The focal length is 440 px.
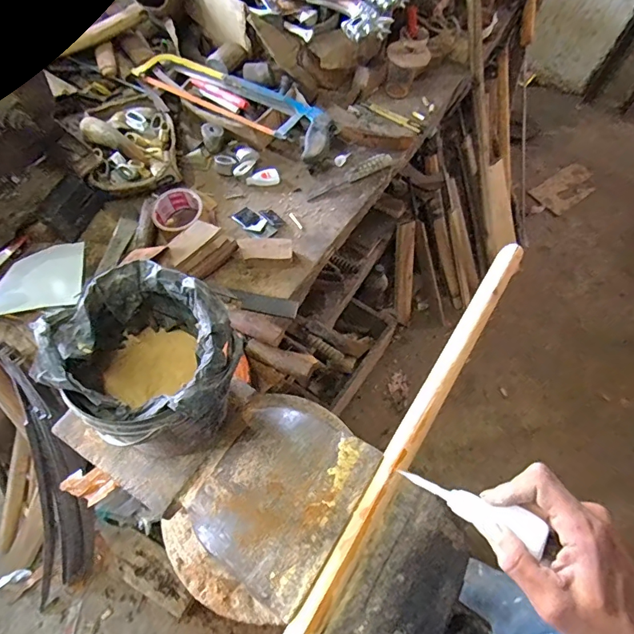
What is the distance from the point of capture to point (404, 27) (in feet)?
3.345

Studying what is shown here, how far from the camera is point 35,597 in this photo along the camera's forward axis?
1.132 metres

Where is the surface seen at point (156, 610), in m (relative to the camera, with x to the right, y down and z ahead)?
(-0.411, 0.750, 1.125)

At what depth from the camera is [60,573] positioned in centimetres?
113.3

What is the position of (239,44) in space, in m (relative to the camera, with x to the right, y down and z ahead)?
(-0.158, -0.557, 0.899)

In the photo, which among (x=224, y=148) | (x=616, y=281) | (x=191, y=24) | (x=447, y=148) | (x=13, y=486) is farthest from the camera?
(x=616, y=281)

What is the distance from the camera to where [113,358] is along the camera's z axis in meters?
0.405

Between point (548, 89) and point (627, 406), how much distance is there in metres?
1.661

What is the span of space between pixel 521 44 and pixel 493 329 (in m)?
0.891

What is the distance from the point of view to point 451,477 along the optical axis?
4.525 ft

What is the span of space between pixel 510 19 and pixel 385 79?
55.3 cm

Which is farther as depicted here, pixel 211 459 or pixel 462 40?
pixel 462 40

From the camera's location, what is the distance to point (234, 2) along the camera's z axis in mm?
827

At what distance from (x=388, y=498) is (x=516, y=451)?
1.229 m

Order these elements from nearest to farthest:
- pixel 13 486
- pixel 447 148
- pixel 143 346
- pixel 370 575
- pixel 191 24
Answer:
1. pixel 370 575
2. pixel 143 346
3. pixel 191 24
4. pixel 13 486
5. pixel 447 148

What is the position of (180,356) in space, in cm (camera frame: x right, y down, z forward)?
(-13.2, 3.8, 42.6)

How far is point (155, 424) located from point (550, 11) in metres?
2.583

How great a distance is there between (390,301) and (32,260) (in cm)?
107.5

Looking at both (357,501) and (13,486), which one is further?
(13,486)

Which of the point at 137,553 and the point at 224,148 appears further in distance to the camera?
the point at 137,553

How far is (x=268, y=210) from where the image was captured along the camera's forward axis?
2.649ft

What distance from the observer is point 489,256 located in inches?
60.83

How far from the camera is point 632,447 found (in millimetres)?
1463
